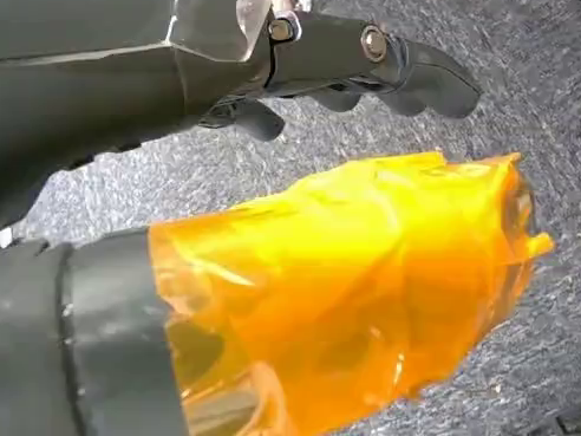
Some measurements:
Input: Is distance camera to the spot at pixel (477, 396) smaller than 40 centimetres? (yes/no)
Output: No
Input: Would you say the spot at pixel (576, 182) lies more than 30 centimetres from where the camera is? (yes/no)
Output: Yes
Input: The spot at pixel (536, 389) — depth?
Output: 57.9 centimetres
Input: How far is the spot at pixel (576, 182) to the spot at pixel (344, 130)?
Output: 36.1 centimetres
